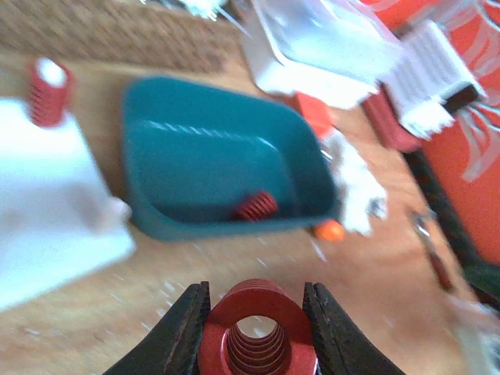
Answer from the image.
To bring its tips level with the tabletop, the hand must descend 19.4 centimetres.
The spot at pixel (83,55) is 1.6 centimetres above the tabletop.
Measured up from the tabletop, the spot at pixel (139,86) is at 6.3 centimetres.
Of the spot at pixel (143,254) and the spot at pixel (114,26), the spot at pixel (114,26) is higher.
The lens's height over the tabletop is 27.6 centimetres.
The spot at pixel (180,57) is 3.5 centimetres above the tabletop.
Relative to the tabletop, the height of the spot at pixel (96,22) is 5.8 centimetres.
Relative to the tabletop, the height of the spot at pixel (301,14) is 12.3 centimetres.
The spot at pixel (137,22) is 6.8 centimetres above the tabletop.
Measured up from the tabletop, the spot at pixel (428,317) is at 0.0 centimetres.
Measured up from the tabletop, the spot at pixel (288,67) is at 6.6 centimetres.
